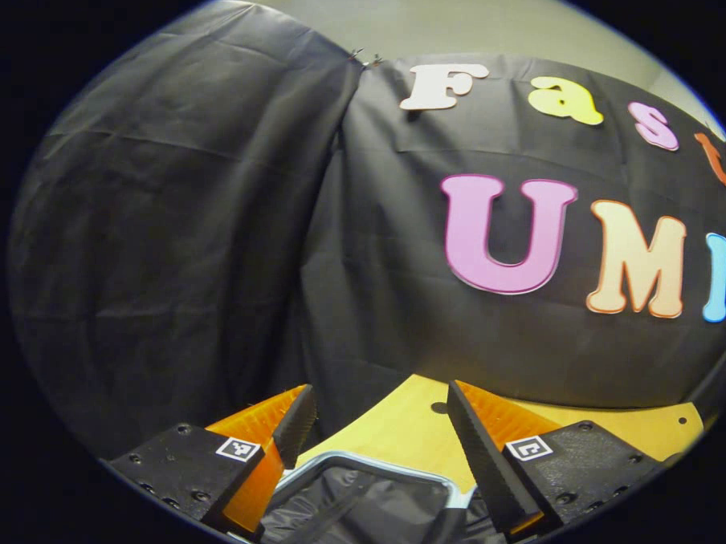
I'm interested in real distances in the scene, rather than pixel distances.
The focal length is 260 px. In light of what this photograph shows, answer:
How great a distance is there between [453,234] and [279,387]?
75.4 cm

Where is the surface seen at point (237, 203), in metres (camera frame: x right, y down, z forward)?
(-0.309, -0.190, 0.556)

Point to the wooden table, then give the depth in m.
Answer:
(416, 424), 0.450 m

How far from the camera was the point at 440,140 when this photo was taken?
0.58 m

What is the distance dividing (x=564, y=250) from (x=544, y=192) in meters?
0.15

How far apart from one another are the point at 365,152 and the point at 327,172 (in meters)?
0.14

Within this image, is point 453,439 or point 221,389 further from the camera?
point 221,389

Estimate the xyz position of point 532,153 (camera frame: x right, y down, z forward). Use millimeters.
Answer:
(400, -332, 460)

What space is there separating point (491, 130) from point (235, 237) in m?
0.71

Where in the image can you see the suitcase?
(368, 500)

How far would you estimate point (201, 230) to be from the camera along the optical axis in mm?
499

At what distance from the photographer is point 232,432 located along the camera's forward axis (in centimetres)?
7.9

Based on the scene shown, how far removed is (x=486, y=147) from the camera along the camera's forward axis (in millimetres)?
520

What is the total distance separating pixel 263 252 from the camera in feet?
2.16

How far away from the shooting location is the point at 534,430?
0.230ft

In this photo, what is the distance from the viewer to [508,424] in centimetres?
8.1

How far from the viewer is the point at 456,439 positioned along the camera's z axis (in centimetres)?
38.8

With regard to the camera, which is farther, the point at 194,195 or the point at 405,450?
the point at 194,195
